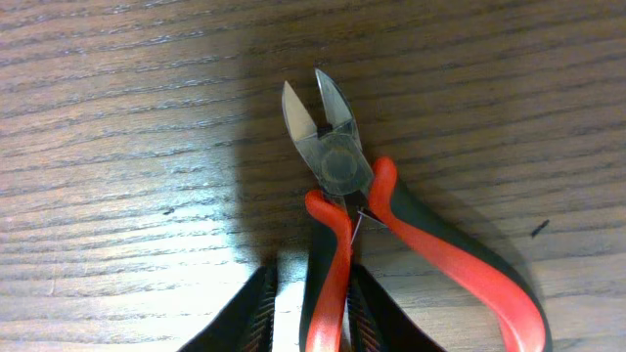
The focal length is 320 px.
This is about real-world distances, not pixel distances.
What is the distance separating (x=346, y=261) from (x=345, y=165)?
0.088 ft

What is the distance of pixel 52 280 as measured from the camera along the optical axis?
0.099 meters

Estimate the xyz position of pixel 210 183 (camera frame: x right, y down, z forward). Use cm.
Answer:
(-2.7, 0.2, 8.7)

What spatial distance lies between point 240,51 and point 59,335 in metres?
0.113

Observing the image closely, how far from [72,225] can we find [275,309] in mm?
65

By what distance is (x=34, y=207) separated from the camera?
0.091 m

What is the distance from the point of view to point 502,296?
0.081m

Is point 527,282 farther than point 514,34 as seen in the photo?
Yes

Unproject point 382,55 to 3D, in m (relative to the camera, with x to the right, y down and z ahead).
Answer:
(0.017, -0.028, 0.075)

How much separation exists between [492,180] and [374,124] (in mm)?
35

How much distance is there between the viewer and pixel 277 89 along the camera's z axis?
0.256 ft

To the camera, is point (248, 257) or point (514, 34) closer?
point (514, 34)

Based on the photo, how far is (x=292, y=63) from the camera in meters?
0.076

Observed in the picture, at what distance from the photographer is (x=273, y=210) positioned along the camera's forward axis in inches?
3.49

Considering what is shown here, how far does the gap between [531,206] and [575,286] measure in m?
0.032

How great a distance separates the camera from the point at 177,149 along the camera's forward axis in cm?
8.5

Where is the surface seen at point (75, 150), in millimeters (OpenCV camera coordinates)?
(-63, -7, 85)

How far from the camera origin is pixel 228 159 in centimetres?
8.4

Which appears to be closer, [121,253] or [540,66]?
[540,66]

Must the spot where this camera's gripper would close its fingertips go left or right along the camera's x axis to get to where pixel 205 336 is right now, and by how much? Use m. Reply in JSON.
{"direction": "left", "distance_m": 0.019}

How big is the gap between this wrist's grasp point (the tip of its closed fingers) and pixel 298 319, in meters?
0.013

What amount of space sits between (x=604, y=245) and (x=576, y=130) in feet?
0.120

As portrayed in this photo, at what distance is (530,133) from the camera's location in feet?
0.261

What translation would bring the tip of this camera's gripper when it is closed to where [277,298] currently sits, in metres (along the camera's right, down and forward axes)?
(-0.010, 0.004, 0.004)
